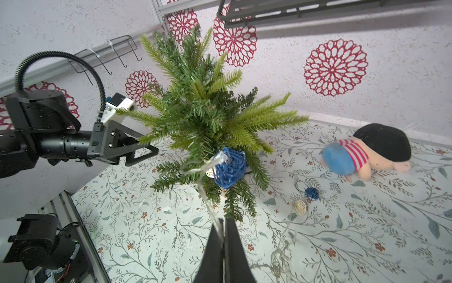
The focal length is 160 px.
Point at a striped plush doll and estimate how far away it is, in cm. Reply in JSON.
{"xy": [377, 148], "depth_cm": 37.3}
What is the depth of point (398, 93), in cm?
44.6
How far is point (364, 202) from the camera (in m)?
0.371
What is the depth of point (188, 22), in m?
0.712
